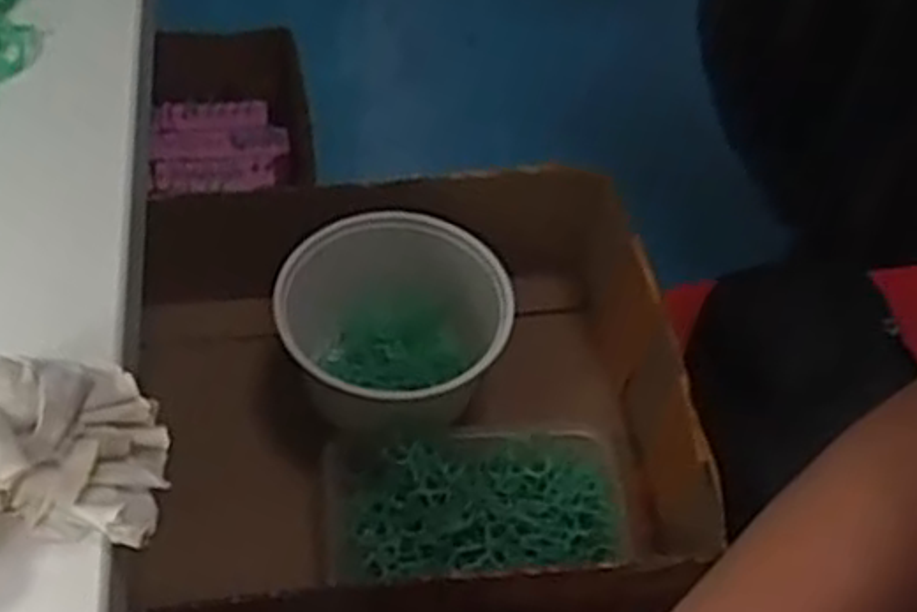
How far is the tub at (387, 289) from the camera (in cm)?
69.5
